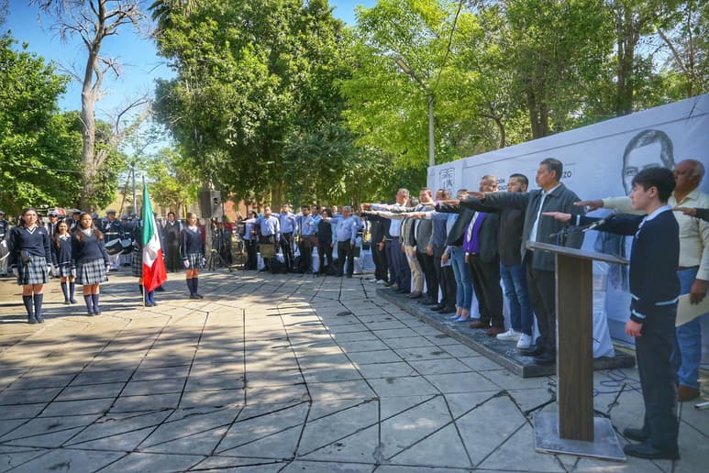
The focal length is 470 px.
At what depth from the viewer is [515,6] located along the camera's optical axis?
13148 millimetres

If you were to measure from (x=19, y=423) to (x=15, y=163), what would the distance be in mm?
26064

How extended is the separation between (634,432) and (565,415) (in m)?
0.47

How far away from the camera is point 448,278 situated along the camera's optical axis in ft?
23.0

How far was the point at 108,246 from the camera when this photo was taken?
51.3 feet

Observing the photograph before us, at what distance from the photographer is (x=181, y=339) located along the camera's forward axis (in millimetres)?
6332

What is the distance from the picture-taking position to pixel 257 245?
14.6 m

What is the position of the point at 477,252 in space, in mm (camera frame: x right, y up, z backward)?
(1500, -196, -5699)

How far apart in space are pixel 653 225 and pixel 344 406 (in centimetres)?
259

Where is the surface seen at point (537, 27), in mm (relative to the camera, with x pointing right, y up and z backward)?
(5155, 5893, -13188)

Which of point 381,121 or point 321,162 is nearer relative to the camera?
point 381,121

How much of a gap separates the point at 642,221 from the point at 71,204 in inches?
1421

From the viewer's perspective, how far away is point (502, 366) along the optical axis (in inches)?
186

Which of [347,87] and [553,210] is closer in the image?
[553,210]

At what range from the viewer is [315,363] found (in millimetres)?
5035

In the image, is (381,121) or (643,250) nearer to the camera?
(643,250)

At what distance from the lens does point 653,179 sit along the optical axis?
290 cm

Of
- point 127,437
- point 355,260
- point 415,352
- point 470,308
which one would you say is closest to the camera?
point 127,437

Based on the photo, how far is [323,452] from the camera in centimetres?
308

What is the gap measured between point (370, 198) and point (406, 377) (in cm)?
2297

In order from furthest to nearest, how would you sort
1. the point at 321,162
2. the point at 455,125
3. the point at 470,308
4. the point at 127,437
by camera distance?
the point at 321,162
the point at 455,125
the point at 470,308
the point at 127,437

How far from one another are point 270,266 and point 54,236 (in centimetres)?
568

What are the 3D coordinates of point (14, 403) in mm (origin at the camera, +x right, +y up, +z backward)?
(-3089, -1519, -4238)
